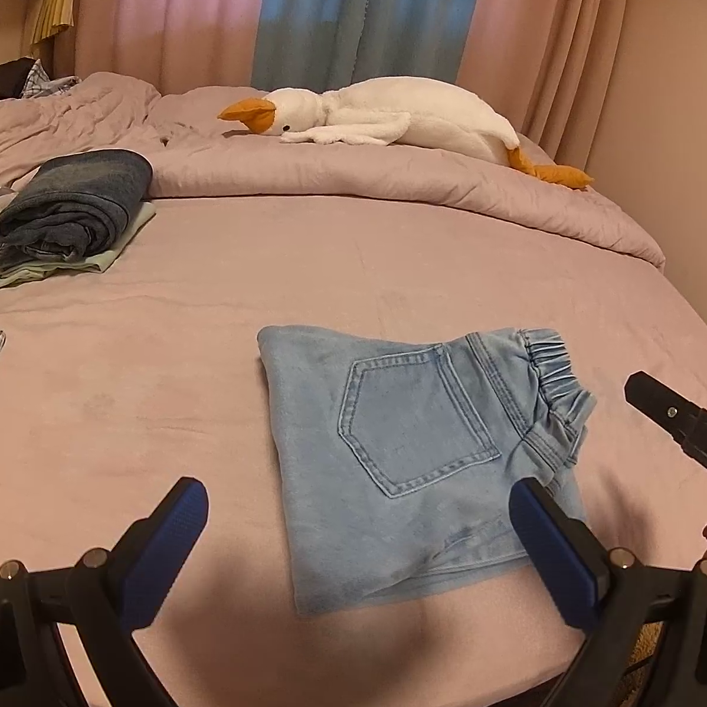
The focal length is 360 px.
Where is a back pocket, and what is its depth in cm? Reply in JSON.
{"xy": [409, 419], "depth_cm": 24.9}
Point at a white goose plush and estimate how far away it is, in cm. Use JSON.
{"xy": [379, 110], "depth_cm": 62.3}
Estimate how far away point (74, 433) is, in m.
0.210
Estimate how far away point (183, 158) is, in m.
0.450
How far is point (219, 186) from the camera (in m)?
0.485
